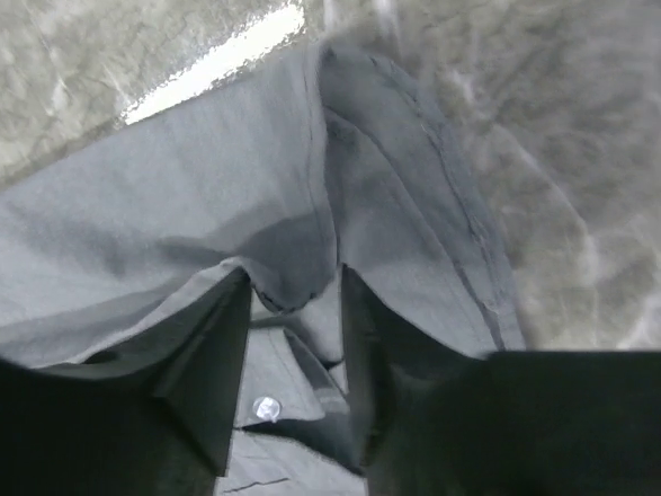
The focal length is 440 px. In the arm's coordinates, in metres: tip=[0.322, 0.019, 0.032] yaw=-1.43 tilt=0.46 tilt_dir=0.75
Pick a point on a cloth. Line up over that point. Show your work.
Cloth: at (319, 162)
Spot straight below the gripper: (306, 254)
Error right in the image ≈ 0.005 m
Error up in the image ≈ 0.037 m
Image right, in the arm's axes = (cos(yaw), sin(yaw)) = (cos(-1.43), sin(-1.43)) = (0.140, -0.990)
Image up, in the arm's axes = (-sin(yaw), cos(yaw)) = (0.990, 0.140)
Move = error right × image right + error up × image up = 0.005 × (0.140, -0.990) + 0.037 × (0.990, 0.140) = (0.037, 0.000) m
Goal = tip + move = (0.322, 0.019) + (0.037, 0.000) = (0.359, 0.019) m
Length of the move = √(0.037² + 0.000²) = 0.037 m
Lined up before moving (within 0.02 m)? 0.037 ≥ 0.02, so no
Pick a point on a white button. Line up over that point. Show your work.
White button: at (267, 408)
Spot straight below the gripper: (306, 254)
Error right in the image ≈ -0.018 m
Error up in the image ≈ -0.082 m
Image right, in the arm's axes = (cos(yaw), sin(yaw)) = (cos(-1.43), sin(-1.43)) = (0.140, -0.990)
Image up, in the arm's axes = (-sin(yaw), cos(yaw)) = (0.990, 0.140)
Move = error right × image right + error up × image up = -0.018 × (0.140, -0.990) + (-0.082) × (0.990, 0.140) = (-0.084, 0.006) m
Goal = tip + move = (0.322, 0.019) + (-0.084, 0.006) = (0.238, 0.025) m
Length of the move = √((-0.084)² + 0.006²) = 0.084 m
Lined up before moving (within 0.02 m)? 0.084 ≥ 0.02, so no
